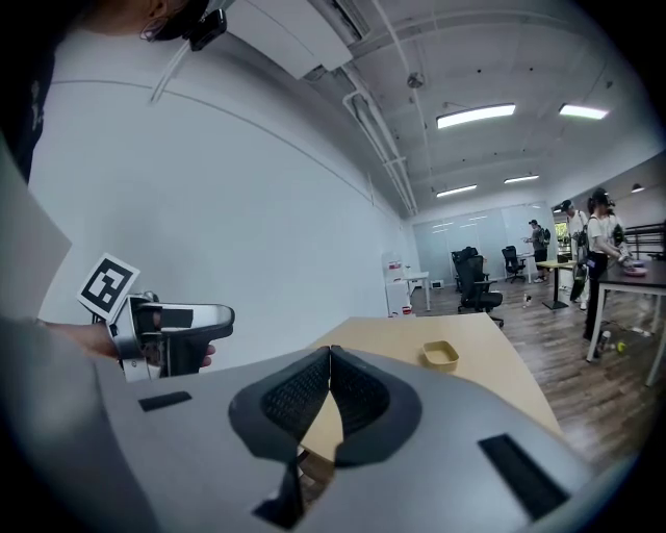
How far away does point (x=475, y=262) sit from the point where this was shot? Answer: 2.15 metres
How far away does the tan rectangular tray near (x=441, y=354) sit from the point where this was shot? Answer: 0.50 metres
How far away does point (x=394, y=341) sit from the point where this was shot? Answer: 0.72 metres
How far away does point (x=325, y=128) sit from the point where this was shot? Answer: 1.42 metres
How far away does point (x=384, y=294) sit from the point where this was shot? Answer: 2.11 metres
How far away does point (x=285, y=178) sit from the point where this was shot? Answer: 0.86 metres
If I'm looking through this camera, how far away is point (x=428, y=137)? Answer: 2.38 metres
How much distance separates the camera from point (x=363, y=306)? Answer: 1.51 metres
